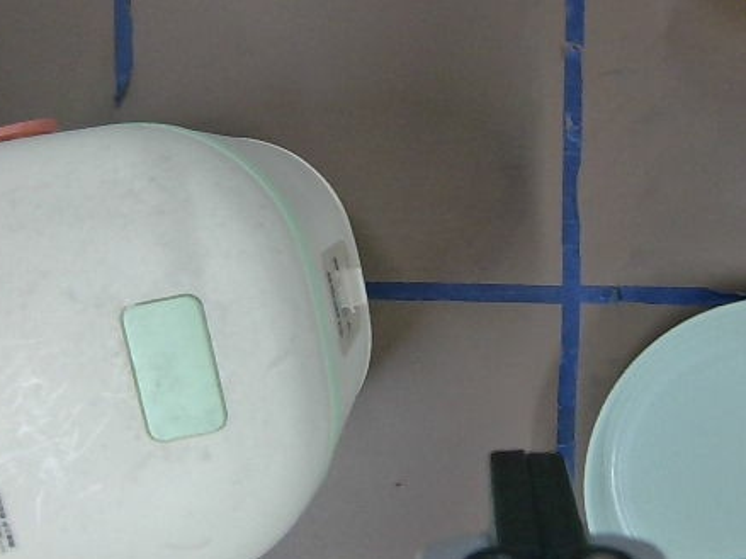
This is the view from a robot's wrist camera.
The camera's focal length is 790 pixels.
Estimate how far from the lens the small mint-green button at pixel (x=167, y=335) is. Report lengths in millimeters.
Its depth is about 249 mm.
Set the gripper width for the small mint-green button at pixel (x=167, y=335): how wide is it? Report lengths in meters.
Somewhere near 0.025 m.
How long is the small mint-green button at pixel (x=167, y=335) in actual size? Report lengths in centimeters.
I make the small mint-green button at pixel (x=167, y=335) about 4.5 cm.
